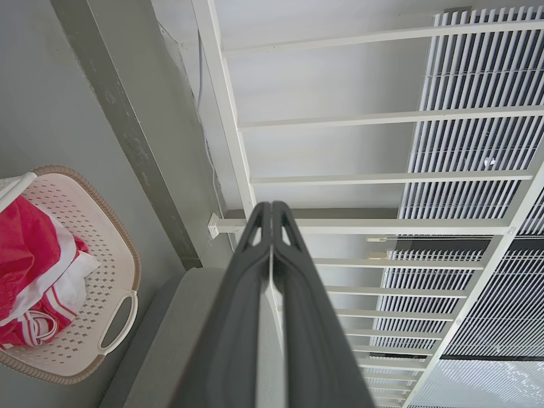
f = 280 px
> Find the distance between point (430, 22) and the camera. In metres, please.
0.72
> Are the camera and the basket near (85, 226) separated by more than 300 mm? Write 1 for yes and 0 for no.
1
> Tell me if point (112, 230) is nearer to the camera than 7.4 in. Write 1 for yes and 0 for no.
0
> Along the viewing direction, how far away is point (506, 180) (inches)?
32
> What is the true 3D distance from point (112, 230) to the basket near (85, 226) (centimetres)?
5
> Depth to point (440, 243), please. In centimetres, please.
105
